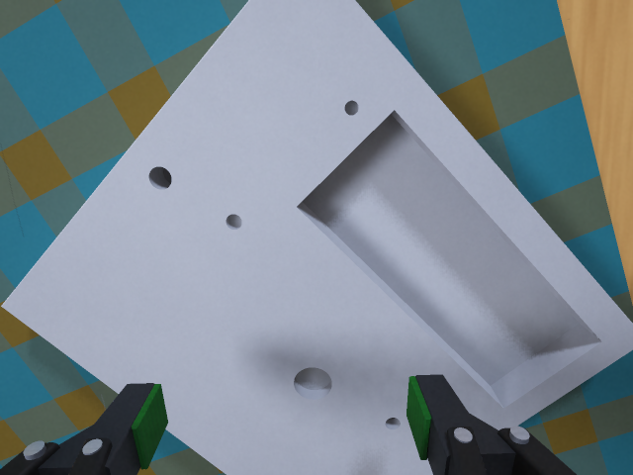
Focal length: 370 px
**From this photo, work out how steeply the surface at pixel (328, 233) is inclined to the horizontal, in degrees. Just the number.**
86

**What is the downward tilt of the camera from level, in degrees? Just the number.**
72

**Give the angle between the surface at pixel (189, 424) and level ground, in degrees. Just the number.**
0

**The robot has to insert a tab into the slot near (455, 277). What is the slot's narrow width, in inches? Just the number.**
2

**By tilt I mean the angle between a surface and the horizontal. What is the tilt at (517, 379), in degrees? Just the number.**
90

